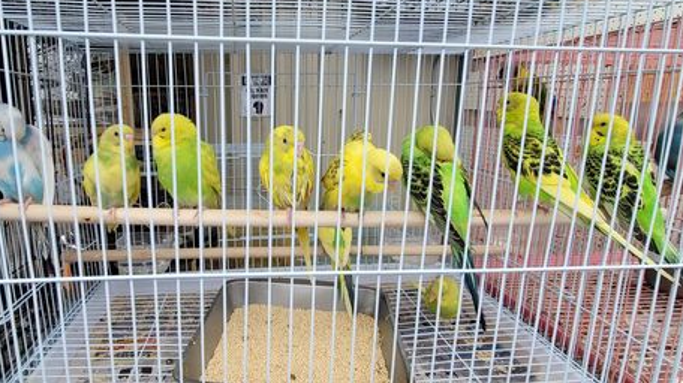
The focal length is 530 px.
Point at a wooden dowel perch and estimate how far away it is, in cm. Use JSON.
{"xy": [235, 216], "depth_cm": 36.6}
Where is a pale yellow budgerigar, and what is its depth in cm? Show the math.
Position in the image: (289, 177)
Edge pixels: (279, 126), (307, 268)
Size in the image = √((307 − 279)² + (268 − 126)²) = 145 px
Real size ≈ 11.9 cm
Depth = focal length × real size / size in the image = 530 × 11.9 / 145 = 43.5 cm
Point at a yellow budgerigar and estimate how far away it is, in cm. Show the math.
Position in the image: (548, 168)
Edge pixels: (498, 103), (668, 279)
Size in the image = √((668 − 498)² + (279 − 103)²) = 245 px
Real size ≈ 18.3 cm
Depth = focal length × real size / size in the image = 530 × 18.3 / 245 = 39.6 cm
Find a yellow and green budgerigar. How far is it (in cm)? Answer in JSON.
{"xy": [631, 190], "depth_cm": 38.6}
